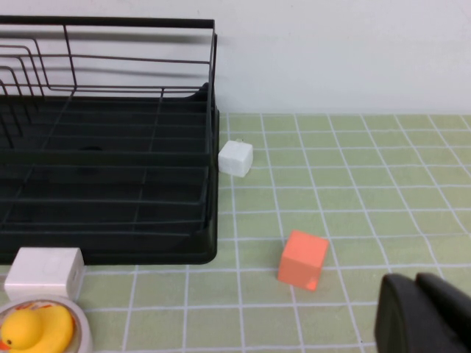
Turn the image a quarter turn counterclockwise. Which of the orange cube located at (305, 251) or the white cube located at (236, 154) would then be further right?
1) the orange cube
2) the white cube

1

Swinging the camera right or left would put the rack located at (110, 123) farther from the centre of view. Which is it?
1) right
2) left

1

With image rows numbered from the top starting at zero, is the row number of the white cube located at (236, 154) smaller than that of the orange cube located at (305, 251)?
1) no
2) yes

2

